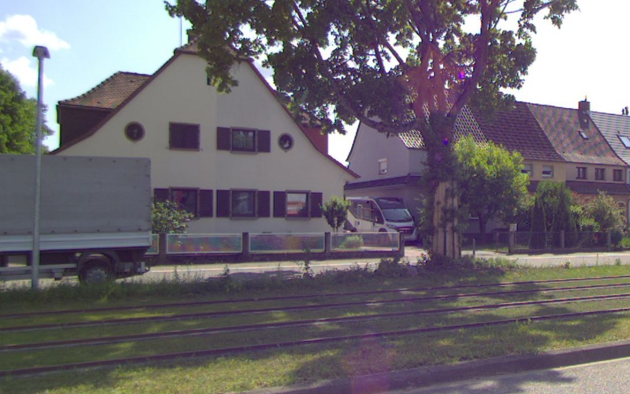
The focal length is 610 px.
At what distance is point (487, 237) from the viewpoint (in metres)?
35.1

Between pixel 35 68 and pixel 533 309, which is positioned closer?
pixel 533 309

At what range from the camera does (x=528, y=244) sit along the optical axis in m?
28.0

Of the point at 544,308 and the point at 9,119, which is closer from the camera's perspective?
the point at 544,308

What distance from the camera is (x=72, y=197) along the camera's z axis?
1398cm

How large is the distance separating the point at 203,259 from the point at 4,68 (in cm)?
2916

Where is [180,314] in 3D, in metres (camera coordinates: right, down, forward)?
(-2.06, 1.78, 10.18)

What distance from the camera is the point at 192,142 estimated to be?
2874cm

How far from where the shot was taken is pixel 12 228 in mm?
13582

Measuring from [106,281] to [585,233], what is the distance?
24.8 metres

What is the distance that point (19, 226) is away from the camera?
44.7ft

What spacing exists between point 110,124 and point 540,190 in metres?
21.6

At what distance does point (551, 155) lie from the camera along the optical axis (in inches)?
1617

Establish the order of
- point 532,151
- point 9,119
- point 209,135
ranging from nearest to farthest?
point 209,135
point 532,151
point 9,119

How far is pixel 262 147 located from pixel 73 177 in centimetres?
1609

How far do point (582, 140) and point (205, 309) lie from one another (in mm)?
41039

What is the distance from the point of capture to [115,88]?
100ft

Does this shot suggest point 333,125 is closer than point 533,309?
No

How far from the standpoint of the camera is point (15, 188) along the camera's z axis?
13.6 metres

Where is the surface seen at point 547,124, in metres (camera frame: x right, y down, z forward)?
(17.71, -5.36, 44.56)

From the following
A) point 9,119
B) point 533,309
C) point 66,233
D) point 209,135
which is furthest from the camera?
point 9,119

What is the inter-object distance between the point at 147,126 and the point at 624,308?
22836mm

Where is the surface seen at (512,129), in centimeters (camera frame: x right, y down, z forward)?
(1422, -469, 4244)
